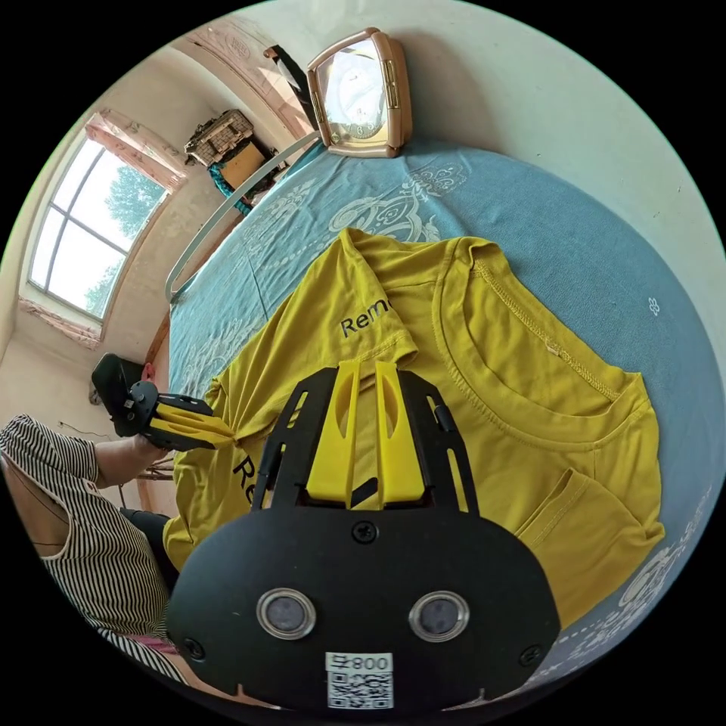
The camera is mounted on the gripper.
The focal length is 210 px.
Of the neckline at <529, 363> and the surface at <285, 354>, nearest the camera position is the neckline at <529, 363>.
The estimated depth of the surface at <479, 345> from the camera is 209 millimetres.
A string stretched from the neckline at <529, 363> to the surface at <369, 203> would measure 409 millimetres.
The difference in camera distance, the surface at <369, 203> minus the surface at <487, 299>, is 145 millimetres.
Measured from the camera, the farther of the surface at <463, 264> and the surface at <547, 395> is the surface at <463, 264>.
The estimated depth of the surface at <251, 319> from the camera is 403 millimetres.
